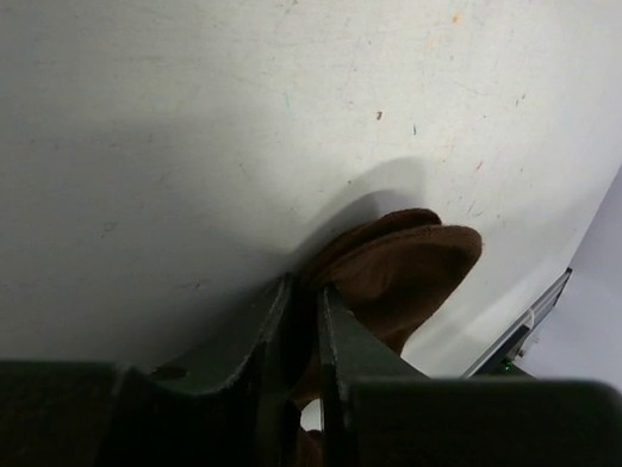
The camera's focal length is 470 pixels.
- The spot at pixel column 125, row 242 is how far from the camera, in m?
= 0.101
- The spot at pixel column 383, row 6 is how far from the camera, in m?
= 0.124
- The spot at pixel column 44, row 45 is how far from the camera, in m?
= 0.072
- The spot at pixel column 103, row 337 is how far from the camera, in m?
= 0.108
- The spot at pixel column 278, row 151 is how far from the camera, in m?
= 0.122
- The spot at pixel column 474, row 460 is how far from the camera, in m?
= 0.030
